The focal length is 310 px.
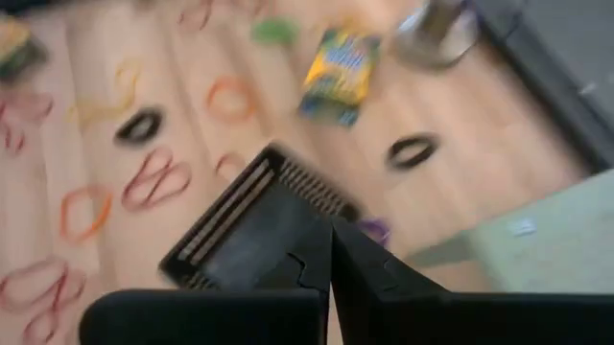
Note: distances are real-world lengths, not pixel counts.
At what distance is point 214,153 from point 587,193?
0.331 metres

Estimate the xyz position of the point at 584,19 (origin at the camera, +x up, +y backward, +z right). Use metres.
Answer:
(0.205, -0.407, 0.371)

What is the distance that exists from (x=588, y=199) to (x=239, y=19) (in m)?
0.437

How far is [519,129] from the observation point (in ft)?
1.197

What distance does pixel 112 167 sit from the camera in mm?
363

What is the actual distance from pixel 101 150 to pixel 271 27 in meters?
0.274

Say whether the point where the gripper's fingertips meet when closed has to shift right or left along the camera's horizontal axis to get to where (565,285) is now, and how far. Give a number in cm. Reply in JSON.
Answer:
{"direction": "right", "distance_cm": 12.8}

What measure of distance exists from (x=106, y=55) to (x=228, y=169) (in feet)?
0.830

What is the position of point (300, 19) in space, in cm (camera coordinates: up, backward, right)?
(22.0, -43.8, -0.4)

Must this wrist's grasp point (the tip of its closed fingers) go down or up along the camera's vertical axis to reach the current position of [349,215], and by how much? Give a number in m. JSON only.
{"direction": "down", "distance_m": 0.025}

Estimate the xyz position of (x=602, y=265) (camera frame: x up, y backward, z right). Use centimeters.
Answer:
(-4.9, -16.5, 16.1)

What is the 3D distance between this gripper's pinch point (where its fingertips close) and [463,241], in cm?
11.5

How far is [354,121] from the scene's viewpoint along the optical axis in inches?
14.76

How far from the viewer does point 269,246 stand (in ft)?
1.058

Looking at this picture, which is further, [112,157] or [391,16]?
[391,16]

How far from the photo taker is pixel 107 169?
14.28 inches

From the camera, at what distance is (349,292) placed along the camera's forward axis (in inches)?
2.98

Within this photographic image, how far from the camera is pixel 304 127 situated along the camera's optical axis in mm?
375

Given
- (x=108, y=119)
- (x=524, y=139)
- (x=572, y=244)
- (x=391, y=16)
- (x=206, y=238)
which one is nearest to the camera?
(x=572, y=244)

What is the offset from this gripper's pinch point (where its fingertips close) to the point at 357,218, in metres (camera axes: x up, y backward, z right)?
(-0.028, -0.224, 0.047)

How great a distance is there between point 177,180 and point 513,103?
1.359ft

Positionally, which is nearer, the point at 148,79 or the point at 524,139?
the point at 524,139

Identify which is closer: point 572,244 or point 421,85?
point 572,244

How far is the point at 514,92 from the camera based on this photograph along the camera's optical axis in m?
0.383

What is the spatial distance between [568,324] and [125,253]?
37.2cm

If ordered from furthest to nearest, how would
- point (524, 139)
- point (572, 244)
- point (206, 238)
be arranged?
point (524, 139) > point (206, 238) > point (572, 244)

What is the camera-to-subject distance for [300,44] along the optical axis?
0.421 meters
